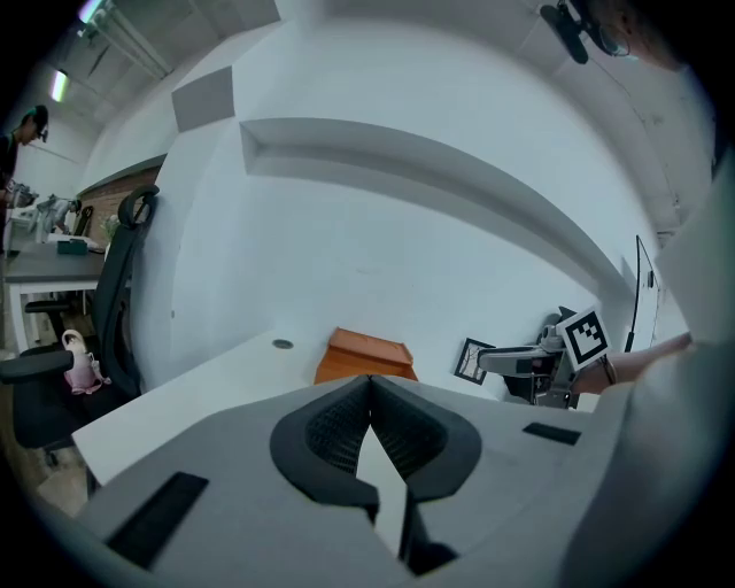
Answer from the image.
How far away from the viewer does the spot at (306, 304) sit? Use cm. It's 61 centimeters away.
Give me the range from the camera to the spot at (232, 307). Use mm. Maybe 612 millimeters.
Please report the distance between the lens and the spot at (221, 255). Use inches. I'd estimate 23 inches.
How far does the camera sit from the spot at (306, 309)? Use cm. It's 61 centimeters away.
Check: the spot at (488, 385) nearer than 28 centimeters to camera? No
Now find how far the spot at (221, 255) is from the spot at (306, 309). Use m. ~0.45 meters
